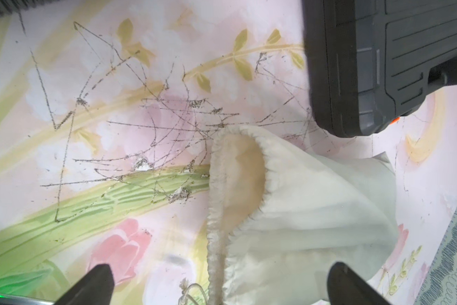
Q1. Tell me if the soil bag @ (306, 229) is further right than the fingers.
A1. yes

Q2. Tell me if the black case @ (404, 29) is further right than the fingers.
A2. yes

Q3. How far forward, along the gripper's axis, is the soil bag @ (306, 229) from the tips of the jaws (millimetres)? A rough figure will do. Digits only.
A3. 83

